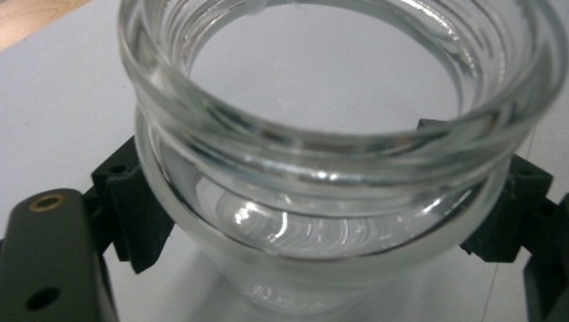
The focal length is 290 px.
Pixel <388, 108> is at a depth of 165 millimeters.
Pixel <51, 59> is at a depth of 186 millimeters.
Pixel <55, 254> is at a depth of 55 millimeters.
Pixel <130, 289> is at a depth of 116 millimeters.
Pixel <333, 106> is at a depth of 164 millimeters.
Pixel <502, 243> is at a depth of 78 millimeters.
